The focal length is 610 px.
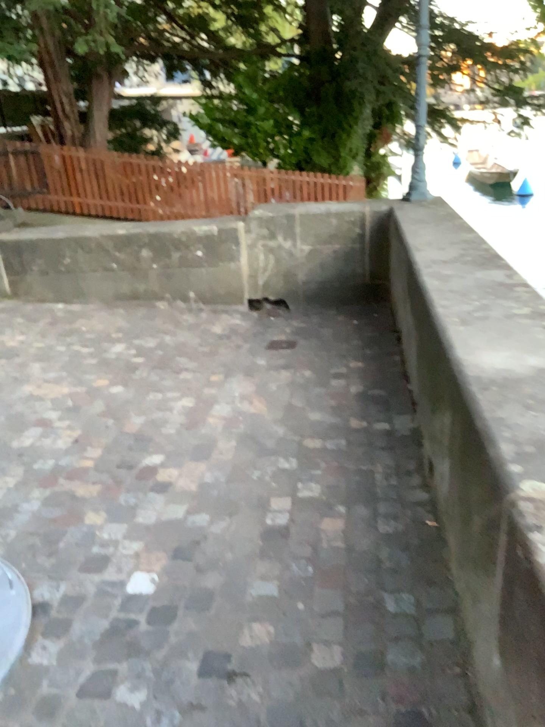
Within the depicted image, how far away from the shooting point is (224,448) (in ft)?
9.51

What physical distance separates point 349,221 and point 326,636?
3720 mm

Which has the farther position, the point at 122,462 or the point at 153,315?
the point at 153,315

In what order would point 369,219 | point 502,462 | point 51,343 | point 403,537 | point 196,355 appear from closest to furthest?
point 502,462 < point 403,537 < point 196,355 < point 51,343 < point 369,219

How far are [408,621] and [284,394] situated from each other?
1.75 meters

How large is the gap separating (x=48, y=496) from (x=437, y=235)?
97.6 inches

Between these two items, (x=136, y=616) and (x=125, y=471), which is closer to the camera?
(x=136, y=616)

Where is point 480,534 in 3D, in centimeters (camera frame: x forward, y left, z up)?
(167, -57, -49)

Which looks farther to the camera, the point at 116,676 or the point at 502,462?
the point at 116,676

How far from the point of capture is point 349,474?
2611 mm

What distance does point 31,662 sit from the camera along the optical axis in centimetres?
175

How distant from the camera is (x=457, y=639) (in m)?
1.72

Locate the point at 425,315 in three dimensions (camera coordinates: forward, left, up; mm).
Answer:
(2352, -595, 155)

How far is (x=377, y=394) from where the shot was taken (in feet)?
11.0

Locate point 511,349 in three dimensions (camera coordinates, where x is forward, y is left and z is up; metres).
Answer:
(1.93, -0.76, 0.02)

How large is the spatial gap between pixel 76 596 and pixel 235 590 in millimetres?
523

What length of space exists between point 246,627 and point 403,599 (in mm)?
489

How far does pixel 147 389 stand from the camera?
360 cm

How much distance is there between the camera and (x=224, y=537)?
2260mm

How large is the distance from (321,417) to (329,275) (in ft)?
6.79

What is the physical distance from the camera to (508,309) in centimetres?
229

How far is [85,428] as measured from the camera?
3160mm

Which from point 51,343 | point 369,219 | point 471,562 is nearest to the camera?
point 471,562
